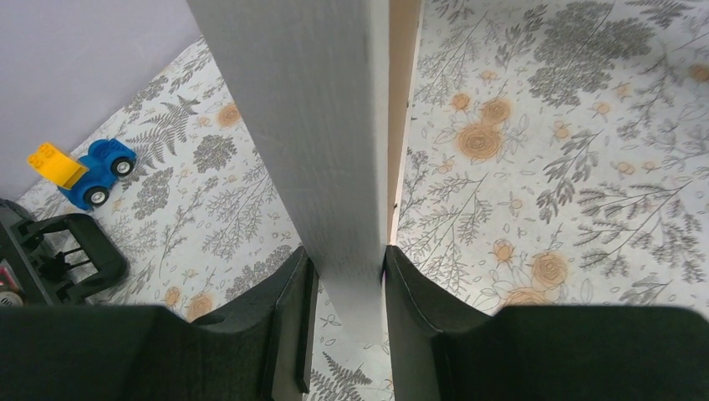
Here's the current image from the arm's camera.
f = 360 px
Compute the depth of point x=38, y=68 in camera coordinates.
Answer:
Approximately 44.5 centimetres
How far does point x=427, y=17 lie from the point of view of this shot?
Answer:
Approximately 46.0 centimetres
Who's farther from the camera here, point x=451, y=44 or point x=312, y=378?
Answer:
Point x=451, y=44
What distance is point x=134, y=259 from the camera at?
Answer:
Approximately 41.2 centimetres
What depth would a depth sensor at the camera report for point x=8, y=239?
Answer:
Approximately 40.2 centimetres
